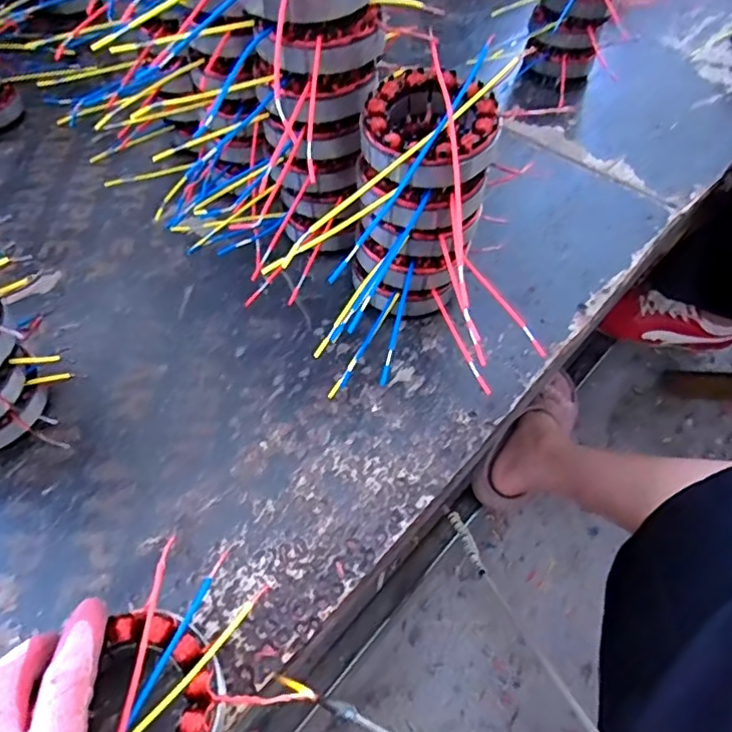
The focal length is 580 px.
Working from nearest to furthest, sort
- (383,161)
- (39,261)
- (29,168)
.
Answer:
(383,161) < (39,261) < (29,168)

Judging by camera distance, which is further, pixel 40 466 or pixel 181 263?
pixel 181 263

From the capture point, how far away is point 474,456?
0.40 m

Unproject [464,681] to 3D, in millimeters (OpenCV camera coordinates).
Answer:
(139, 444, 818)

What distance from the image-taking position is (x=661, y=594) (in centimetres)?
53.4

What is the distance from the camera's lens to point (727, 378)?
3.153ft

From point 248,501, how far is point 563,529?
2.304 feet

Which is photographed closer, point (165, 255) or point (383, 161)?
point (383, 161)

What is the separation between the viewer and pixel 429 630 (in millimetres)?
845

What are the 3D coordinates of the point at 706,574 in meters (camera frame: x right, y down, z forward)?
(0.301, 0.184, 0.513)

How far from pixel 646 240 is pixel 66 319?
0.51 meters

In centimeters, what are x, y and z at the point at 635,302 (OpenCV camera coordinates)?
(43.2, -10.2, 93.1)

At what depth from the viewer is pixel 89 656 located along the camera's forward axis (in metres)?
0.26

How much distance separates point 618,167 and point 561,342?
0.25 m

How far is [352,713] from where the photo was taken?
29.3 cm

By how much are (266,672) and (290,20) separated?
37.8cm

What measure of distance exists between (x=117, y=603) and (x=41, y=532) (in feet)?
0.23

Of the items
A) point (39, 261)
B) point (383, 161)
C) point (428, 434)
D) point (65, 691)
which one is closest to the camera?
point (65, 691)

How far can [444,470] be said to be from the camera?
0.39 metres

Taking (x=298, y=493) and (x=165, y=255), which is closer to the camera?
(x=298, y=493)

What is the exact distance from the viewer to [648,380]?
1104 millimetres

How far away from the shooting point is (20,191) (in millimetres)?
560

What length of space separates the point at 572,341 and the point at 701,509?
0.21 m
